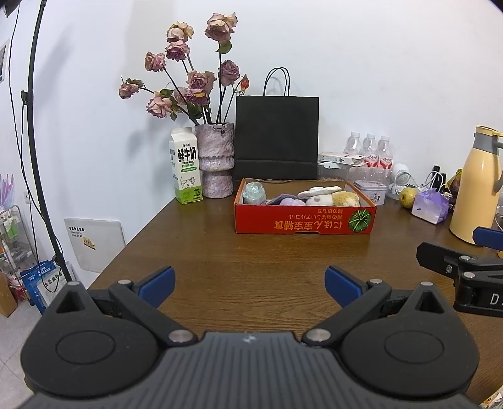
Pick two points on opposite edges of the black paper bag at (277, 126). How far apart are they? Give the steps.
Physical size ≈ 24.9 cm
Edges: (235, 125), (318, 127)
Size in pixels = √((318 − 235)² + (127 − 125)²) = 83 px
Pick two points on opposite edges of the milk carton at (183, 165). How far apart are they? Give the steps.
Physical size ≈ 8.1 cm
Edges: (173, 167), (199, 164)
Size in pixels = √((199 − 173)² + (167 − 164)²) = 26 px
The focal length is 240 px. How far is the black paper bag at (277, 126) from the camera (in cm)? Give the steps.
Distance = focal length × physical size / size in pixels = 240 × 24.9 / 83 = 72.0 cm
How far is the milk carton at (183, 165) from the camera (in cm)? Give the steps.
Distance = focal length × physical size / size in pixels = 240 × 8.1 / 26 = 74.8 cm
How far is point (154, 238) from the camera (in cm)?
51.8
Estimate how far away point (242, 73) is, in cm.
71.3
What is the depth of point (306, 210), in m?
0.498
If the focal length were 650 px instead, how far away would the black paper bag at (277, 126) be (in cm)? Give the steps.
Distance = focal length × physical size / size in pixels = 650 × 24.9 / 83 = 195.0 cm
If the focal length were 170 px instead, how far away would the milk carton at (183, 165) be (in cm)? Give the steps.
Distance = focal length × physical size / size in pixels = 170 × 8.1 / 26 = 53.0 cm
